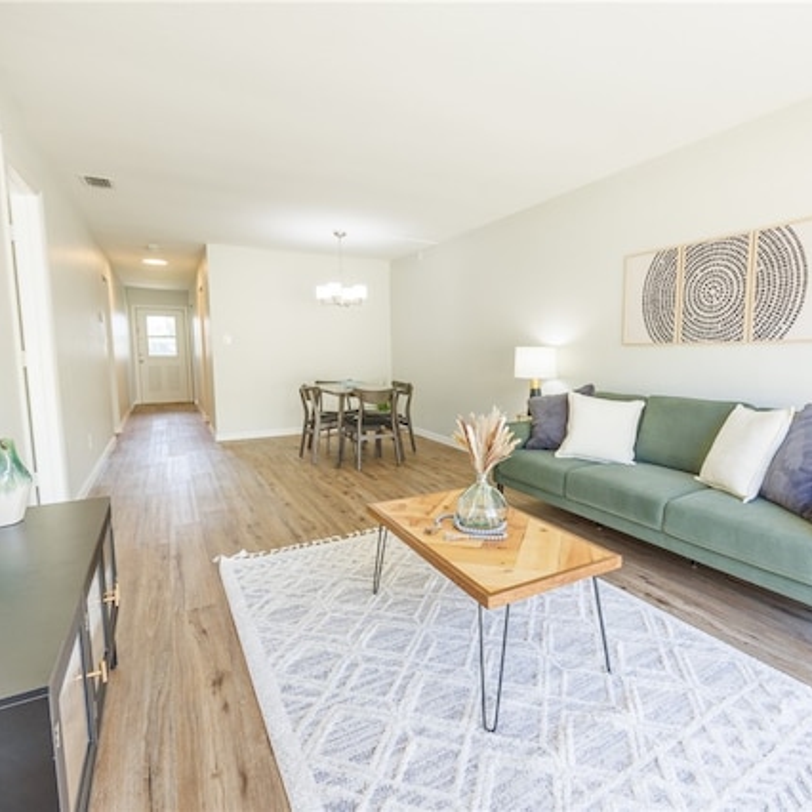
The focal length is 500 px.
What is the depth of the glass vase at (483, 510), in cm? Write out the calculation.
Opposite edges: (481, 473), (481, 537)
True size: about 25.0 cm
Apparent size = 537 - 473 = 64 px
Depth = focal length * true size / apparent size = 500 * 25.0 / 64 = 195.3 cm
